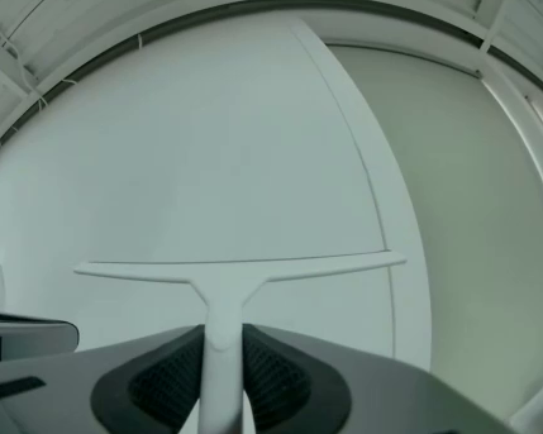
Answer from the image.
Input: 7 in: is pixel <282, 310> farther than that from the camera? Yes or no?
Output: Yes.
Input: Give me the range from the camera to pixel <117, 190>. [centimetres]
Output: 42 cm.
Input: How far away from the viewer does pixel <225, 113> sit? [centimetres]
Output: 49 cm.
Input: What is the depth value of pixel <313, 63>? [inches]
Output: 22 in.
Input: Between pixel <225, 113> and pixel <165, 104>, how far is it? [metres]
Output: 0.25 m.
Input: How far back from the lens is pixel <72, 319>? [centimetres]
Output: 29 cm.
